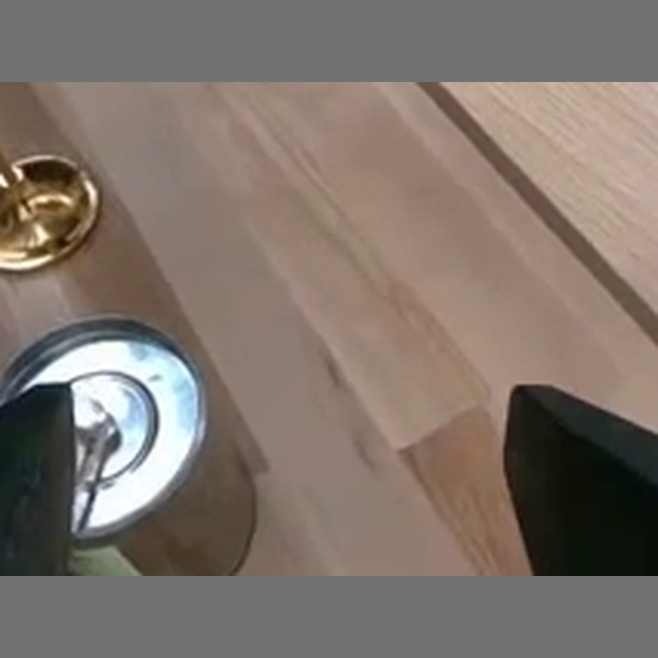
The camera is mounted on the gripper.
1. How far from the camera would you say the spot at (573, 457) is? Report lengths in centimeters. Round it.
9
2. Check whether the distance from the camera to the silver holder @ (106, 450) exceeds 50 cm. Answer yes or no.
no
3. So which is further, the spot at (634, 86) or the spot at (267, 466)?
spot at (267, 466)
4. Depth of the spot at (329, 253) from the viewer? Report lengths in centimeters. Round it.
44
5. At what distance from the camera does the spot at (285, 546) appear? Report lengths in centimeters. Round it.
38
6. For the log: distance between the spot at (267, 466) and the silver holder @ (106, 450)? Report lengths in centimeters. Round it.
10
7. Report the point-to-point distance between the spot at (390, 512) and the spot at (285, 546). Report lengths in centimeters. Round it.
4
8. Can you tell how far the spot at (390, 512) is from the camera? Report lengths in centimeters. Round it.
38
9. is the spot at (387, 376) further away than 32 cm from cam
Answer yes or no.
yes
